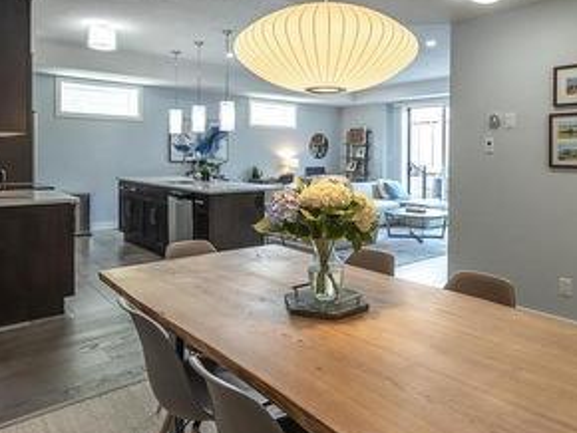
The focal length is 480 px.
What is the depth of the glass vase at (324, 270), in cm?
166.6
